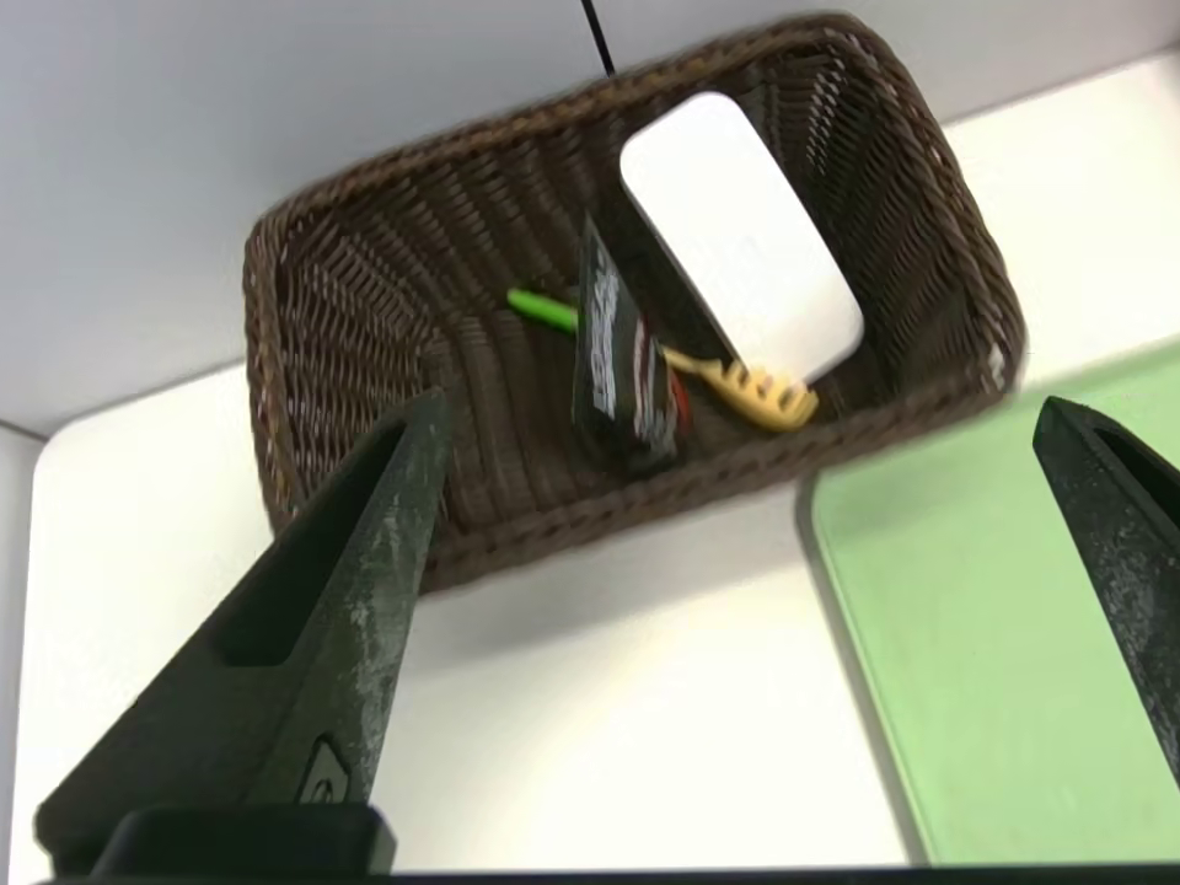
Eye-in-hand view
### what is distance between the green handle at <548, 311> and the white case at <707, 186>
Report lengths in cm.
11.5 centimeters

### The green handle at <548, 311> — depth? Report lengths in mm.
418 millimeters

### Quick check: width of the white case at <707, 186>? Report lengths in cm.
6.1 centimeters

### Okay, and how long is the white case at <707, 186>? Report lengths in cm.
13.7 centimeters

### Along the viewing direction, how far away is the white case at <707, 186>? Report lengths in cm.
35.1 centimeters

